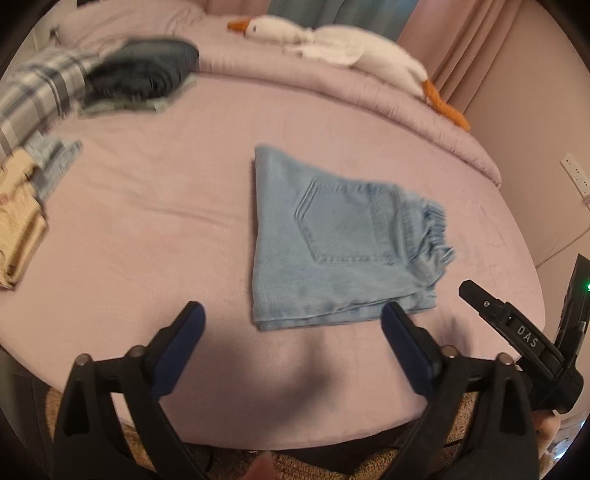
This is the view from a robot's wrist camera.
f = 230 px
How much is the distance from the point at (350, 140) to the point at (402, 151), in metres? around 0.162 m
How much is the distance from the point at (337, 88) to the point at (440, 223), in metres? around 0.492 m
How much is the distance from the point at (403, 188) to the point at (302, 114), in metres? around 0.261 m
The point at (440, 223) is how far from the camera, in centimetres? around 21.5 cm
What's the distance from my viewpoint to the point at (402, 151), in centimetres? around 48.0 cm
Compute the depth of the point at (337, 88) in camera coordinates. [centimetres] around 50.3 cm
